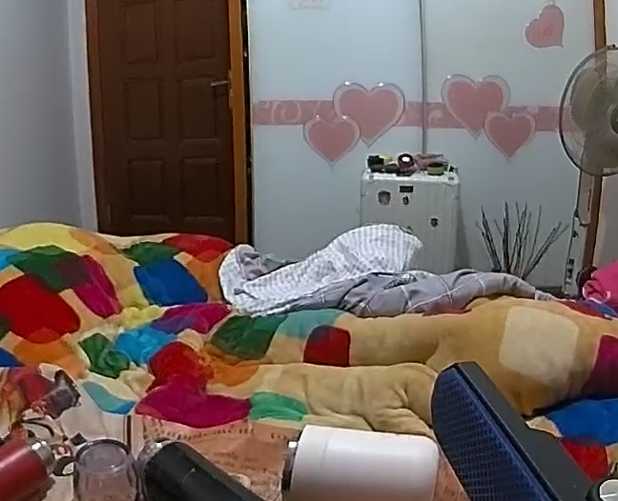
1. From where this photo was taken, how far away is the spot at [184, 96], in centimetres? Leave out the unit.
288
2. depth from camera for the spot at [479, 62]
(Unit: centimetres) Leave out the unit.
220
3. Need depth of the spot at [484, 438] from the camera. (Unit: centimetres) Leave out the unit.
10
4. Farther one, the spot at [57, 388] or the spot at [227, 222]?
spot at [227, 222]
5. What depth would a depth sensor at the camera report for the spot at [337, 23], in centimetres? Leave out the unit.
220
